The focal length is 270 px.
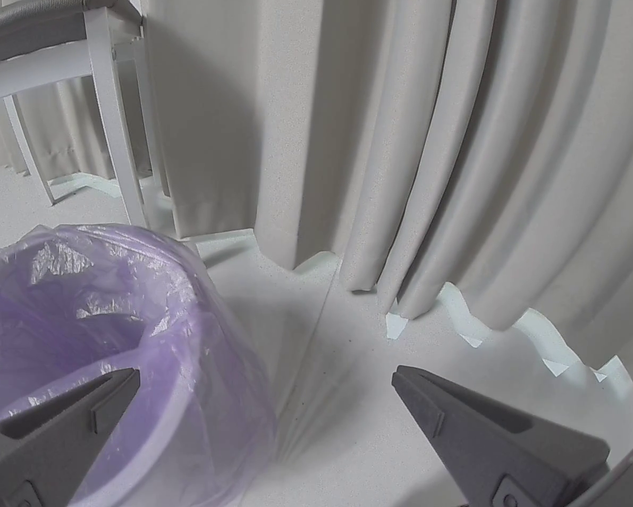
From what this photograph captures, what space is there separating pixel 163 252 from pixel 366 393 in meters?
0.33

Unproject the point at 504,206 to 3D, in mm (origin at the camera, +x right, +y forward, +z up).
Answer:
(278, 369, 64)

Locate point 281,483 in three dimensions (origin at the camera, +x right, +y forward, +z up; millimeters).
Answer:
(-29, 267, -268)

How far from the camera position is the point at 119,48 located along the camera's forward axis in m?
0.39

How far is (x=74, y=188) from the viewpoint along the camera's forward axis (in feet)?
1.94

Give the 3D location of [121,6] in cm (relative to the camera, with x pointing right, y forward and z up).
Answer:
(-19.2, 17.3, 26.1)

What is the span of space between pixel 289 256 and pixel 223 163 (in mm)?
191

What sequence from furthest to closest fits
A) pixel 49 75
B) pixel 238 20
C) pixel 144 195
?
pixel 144 195 > pixel 238 20 > pixel 49 75

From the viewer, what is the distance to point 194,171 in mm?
417

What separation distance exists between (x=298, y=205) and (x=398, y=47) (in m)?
0.23

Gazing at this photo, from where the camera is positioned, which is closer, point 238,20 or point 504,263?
point 238,20

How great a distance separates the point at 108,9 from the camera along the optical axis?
159 millimetres

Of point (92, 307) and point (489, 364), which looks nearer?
point (92, 307)

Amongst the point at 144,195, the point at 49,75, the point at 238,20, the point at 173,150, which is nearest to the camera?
the point at 49,75

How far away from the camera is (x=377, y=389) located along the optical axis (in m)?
0.37

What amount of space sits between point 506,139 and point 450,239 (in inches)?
5.15

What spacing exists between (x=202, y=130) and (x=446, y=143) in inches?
13.34

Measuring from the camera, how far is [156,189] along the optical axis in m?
0.65

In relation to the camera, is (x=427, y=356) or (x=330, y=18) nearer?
(x=330, y=18)

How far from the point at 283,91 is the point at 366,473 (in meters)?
0.47

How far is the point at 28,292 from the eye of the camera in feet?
0.53

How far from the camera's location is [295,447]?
0.30 metres

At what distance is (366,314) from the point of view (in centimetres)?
46.6
